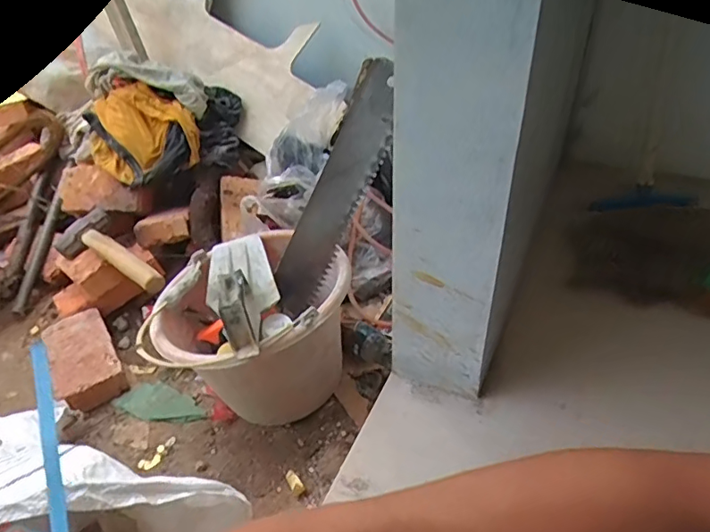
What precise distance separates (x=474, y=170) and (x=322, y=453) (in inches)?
17.37

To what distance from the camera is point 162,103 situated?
1031 millimetres

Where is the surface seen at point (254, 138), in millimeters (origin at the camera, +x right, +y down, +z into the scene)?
(-219, -279, 1160)

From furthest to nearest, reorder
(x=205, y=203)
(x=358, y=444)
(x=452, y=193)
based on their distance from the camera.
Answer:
(x=205, y=203) → (x=358, y=444) → (x=452, y=193)

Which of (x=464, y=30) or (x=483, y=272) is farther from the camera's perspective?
(x=483, y=272)

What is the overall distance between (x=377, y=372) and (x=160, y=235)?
50.6 centimetres

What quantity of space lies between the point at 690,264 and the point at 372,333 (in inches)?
22.09

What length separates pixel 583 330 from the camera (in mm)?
878

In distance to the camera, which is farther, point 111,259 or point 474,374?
point 111,259

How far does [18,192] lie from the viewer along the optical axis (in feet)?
3.648

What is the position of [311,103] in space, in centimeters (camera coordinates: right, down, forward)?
(-8.4, -31.3, 102.1)

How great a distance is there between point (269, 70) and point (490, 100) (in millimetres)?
855

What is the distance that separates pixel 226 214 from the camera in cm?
106.2

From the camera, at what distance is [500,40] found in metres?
0.425

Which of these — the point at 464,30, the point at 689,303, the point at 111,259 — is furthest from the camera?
the point at 111,259

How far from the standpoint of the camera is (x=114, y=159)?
1037mm

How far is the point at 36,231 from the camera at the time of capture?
109.6 centimetres

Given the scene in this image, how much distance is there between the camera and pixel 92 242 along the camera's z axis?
0.932m

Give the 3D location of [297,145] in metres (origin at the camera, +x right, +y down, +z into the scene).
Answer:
(-0.109, -0.229, 1.008)

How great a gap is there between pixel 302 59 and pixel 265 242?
0.769 m

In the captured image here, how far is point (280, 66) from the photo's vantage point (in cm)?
118.3

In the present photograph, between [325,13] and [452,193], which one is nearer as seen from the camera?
[452,193]

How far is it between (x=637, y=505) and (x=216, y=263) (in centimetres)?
64.5
